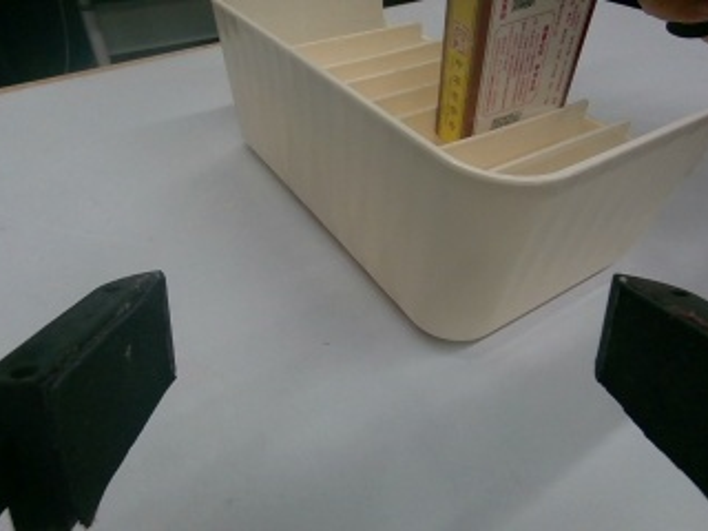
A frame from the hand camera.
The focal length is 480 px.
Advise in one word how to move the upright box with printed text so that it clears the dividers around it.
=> Lift
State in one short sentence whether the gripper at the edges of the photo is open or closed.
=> The gripper is open.
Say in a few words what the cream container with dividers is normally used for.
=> Storing and organizing small items
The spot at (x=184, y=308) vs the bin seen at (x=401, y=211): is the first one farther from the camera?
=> Yes.
